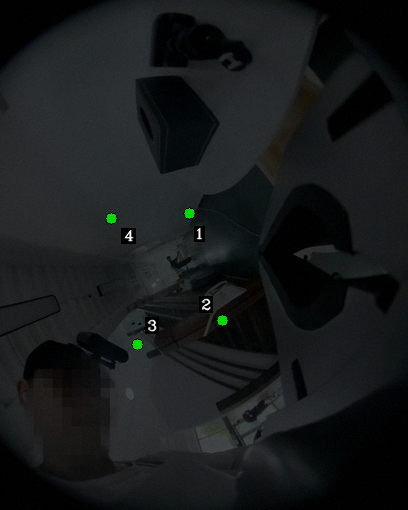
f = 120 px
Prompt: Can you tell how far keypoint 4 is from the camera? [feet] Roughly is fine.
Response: ~4 ft

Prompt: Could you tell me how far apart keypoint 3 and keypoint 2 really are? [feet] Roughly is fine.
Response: ~16 ft

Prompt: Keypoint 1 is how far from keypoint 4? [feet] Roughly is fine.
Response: ~5 ft

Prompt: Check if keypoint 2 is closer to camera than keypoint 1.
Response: Yes

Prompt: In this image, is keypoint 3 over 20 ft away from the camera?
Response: No

